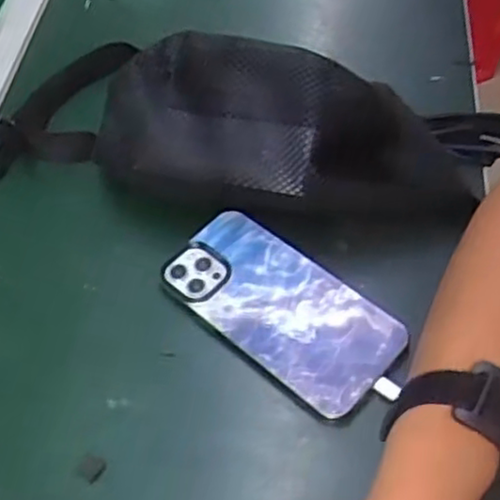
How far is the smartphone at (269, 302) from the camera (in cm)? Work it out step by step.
Edge pixels: (194, 234), (398, 396)
Real span parallel to the image plane: about 17.0 cm
Apparent span = sqrt((398 - 194)^2 + (396 - 234)^2) = 260 px
Focal length: about 700 px
Distance from the camera = focal length * real span / apparent span = 700 * 17.0 / 260 = 45.8 cm
